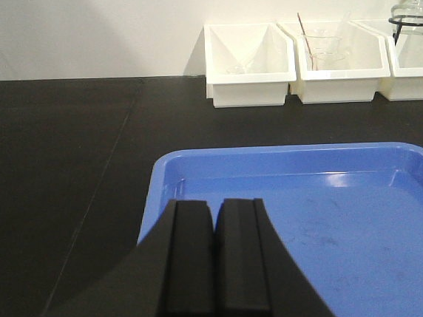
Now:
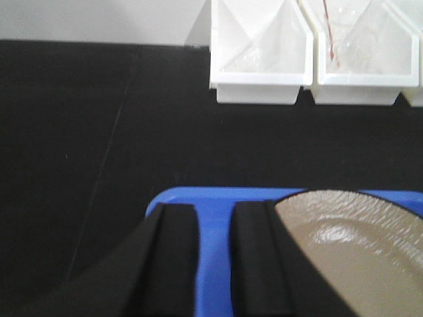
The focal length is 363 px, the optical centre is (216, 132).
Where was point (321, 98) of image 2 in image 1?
[307, 97]
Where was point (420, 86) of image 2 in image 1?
[392, 76]
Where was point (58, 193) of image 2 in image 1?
[72, 171]
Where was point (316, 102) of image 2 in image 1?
[303, 102]
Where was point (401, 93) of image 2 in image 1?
[377, 91]
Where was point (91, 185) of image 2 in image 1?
[102, 164]
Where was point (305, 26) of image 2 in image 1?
[285, 36]
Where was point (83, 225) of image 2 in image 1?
[95, 189]
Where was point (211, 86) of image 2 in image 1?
[208, 95]
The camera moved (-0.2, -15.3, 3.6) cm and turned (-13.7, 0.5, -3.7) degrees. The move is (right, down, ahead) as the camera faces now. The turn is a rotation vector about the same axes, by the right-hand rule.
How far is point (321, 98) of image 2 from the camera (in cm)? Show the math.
Match in image 1: (307, 97)
Lens distortion: small
Corrected for the turn = (307, 97) rotated by (13.7, -0.5, 3.7) degrees = (313, 12)
Disparity in y = 12 - 98 = -86 px
Pixels from centre = 12 - 132 = -120 px
Depth = (focal length * move down - pixels from centre * move ahead) / disparity = (363 * (-15.3) - (-120) * 3.6) / (-86) = (-5553.9 - (-432)) / (-86) = -5121.9 / (-86) = 59.6 cm
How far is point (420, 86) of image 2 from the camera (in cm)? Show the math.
Match in image 1: (392, 76)
Lens distortion: small
Corrected for the turn = (392, 76) rotated by (13.7, -0.5, 3.7) degrees = (406, -5)
Disparity in y = -5 - 86 = -91 px
Pixels from centre = -5 - 132 = -137 px
Depth = (focal length * move down - pixels from centre * move ahead) / disparity = (363 * (-15.3) - (-137) * 3.6) / (-91) = (-5553.9 - (-493.2)) / (-91) = -5060.7 / (-91) = 55.6 cm
